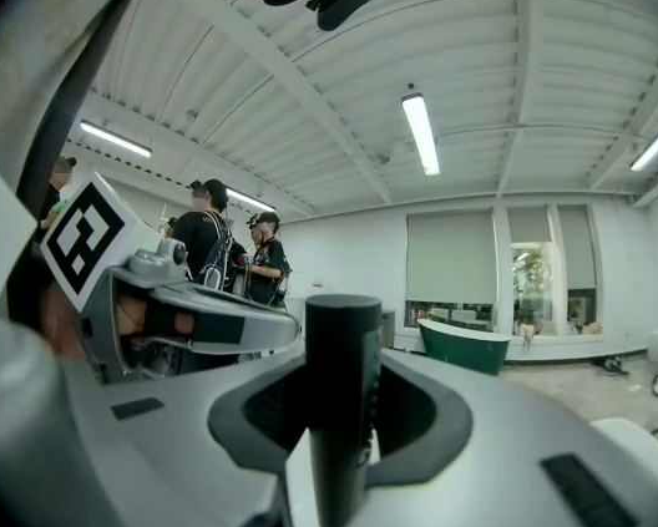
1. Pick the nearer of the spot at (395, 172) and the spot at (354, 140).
The spot at (354, 140)
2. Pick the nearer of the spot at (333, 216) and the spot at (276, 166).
The spot at (276, 166)
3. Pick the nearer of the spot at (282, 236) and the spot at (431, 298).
The spot at (431, 298)
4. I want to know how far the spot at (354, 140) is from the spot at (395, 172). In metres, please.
0.95 m
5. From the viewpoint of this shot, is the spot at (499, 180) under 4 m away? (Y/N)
Y
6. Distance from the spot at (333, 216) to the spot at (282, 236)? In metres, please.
1.64 m
